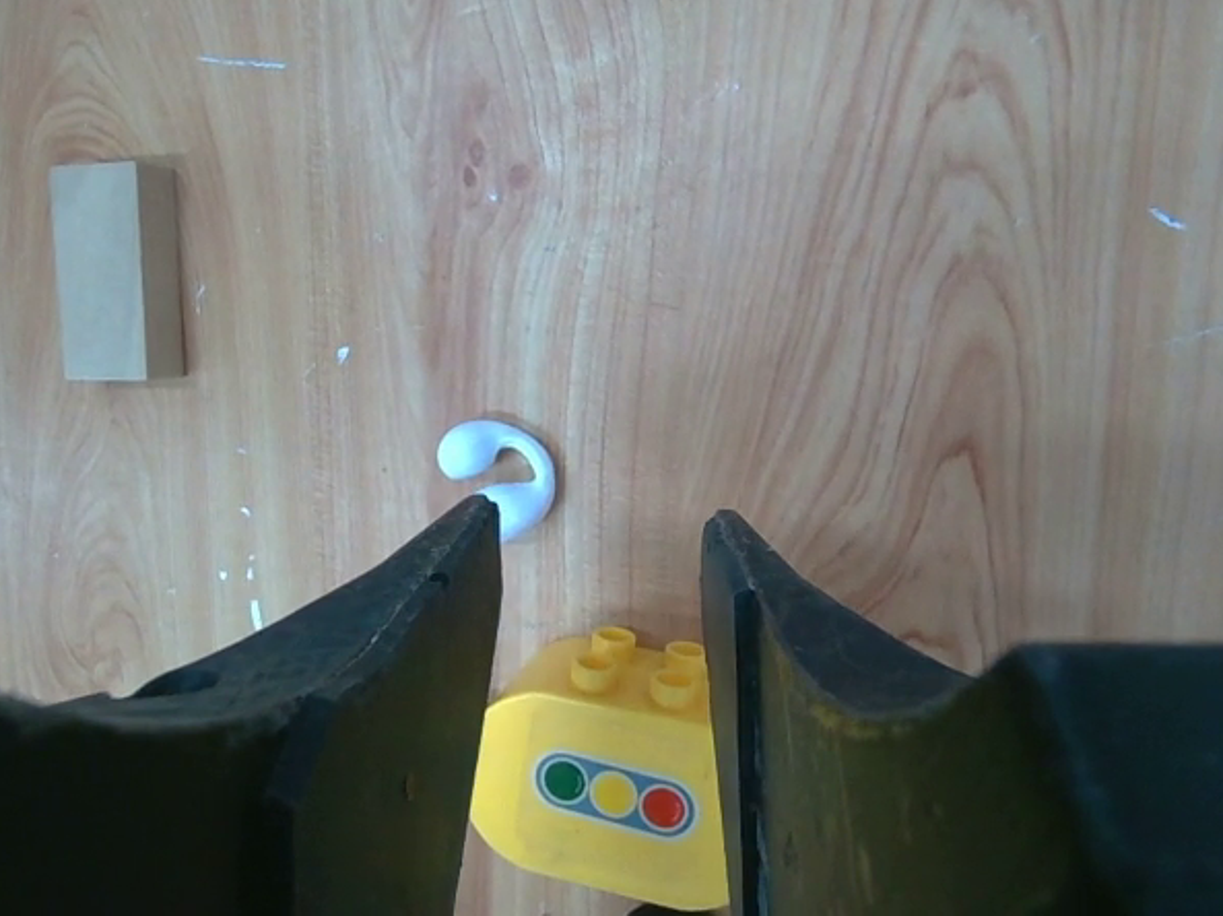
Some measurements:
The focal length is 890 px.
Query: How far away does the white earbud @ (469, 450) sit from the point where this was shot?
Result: Estimated at 7.5 in.
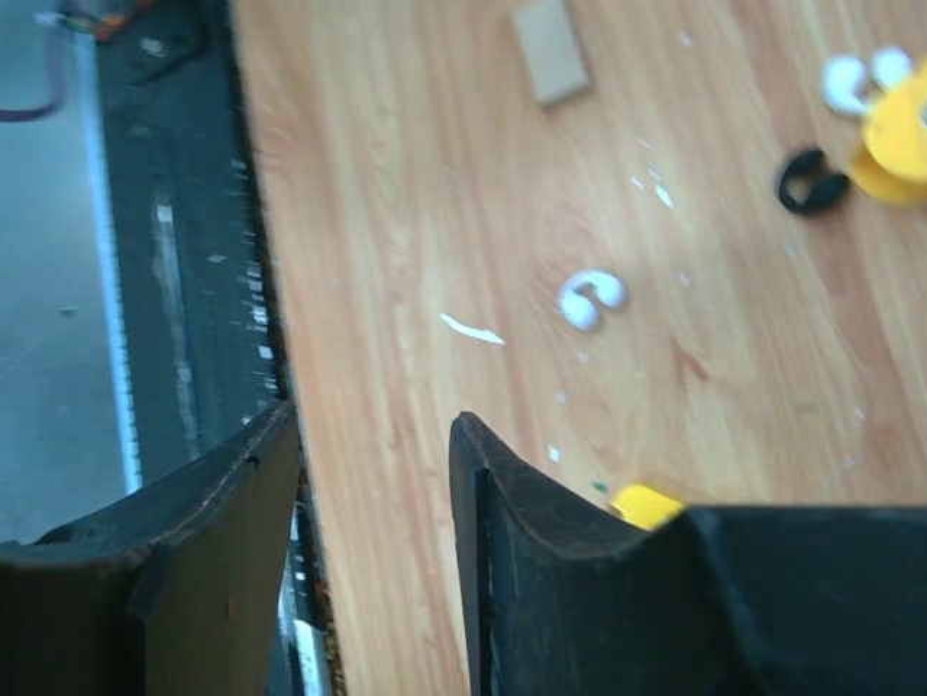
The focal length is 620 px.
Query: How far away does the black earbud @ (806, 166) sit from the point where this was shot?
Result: Estimated at 9.6 in.
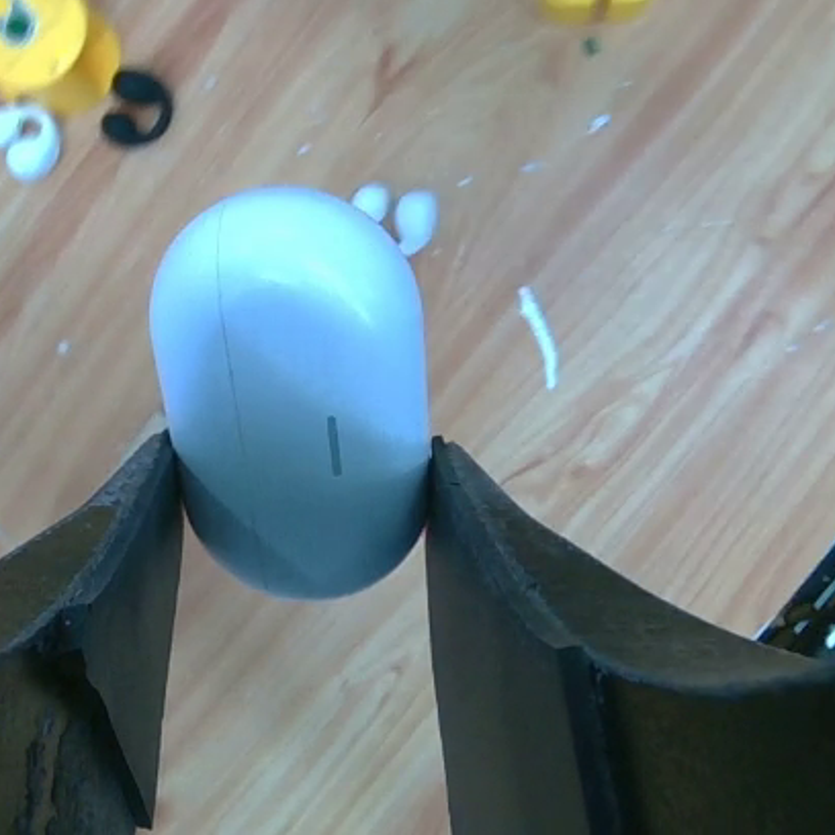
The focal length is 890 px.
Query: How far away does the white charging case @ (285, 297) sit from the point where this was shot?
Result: Estimated at 4.5 in.
